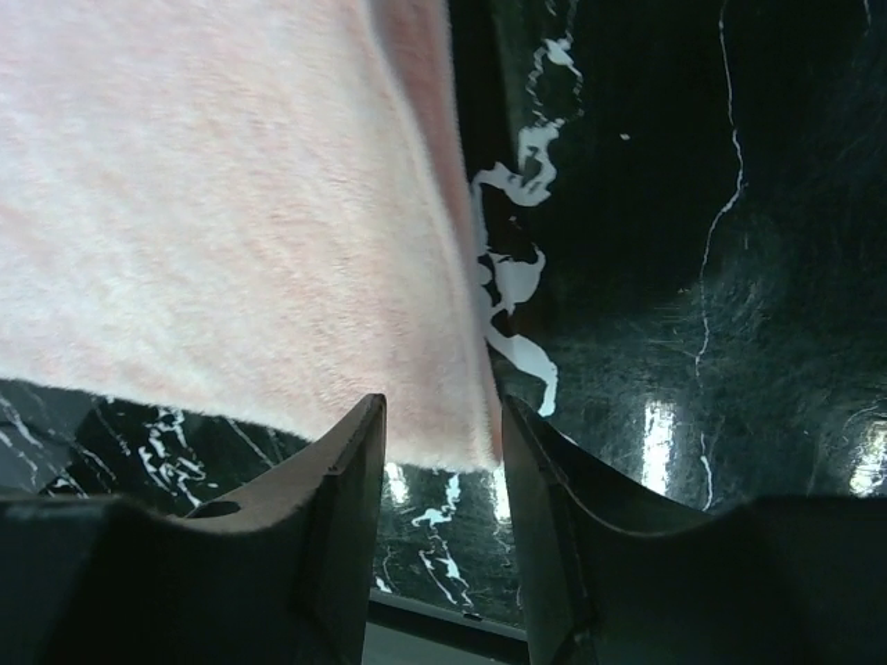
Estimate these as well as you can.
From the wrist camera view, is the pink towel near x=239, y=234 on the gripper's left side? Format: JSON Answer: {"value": true}
